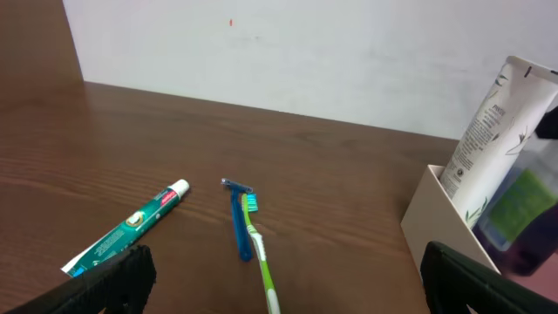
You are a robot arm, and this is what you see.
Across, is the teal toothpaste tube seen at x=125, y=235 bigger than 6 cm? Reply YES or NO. NO
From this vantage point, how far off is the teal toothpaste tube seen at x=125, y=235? The depth is 28.3 cm.
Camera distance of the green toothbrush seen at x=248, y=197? 35.7 cm.
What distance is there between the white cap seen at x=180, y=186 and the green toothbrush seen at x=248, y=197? About 8.4 cm apart.
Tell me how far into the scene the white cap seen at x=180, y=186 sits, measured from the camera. The white cap seen at x=180, y=186 sits about 34.7 cm away.
